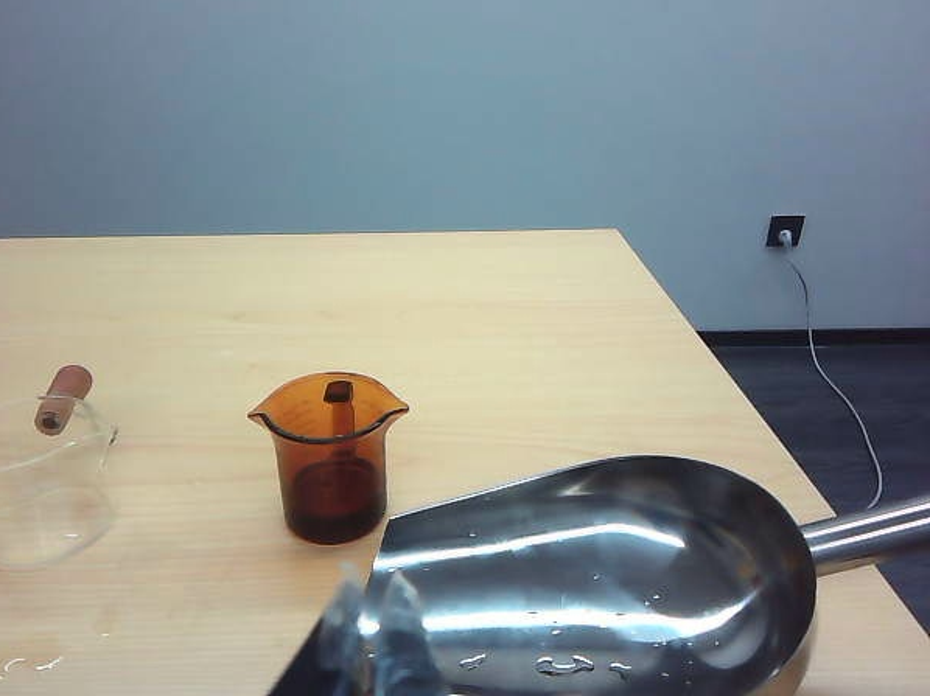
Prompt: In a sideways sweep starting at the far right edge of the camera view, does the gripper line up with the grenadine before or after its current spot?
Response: after

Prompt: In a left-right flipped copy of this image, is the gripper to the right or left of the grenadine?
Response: left

